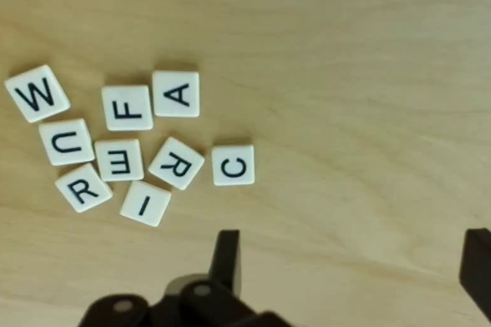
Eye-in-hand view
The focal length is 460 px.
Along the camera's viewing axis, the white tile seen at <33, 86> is 18 cm out.
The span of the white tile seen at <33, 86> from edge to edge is 2 cm.
